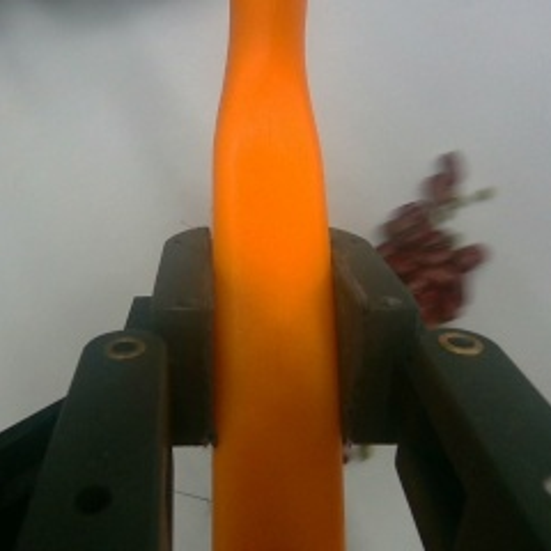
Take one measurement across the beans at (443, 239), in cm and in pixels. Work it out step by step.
True span ~ 3.7 cm
Edge pixels: (402, 204), (478, 268)
Span in the image = sqrt((478 - 402)**2 + (268 - 204)**2) = 99 px
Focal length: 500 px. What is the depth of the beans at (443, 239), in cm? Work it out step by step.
Depth = focal length * true span / span in the image = 500 * 3.7 / 99 = 18.7 cm
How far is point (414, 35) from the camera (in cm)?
22.1
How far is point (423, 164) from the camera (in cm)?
20.4
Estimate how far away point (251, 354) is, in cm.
8.2
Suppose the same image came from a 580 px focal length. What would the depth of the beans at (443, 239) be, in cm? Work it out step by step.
Depth = focal length * true span / span in the image = 580 * 3.7 / 99 = 21.7 cm
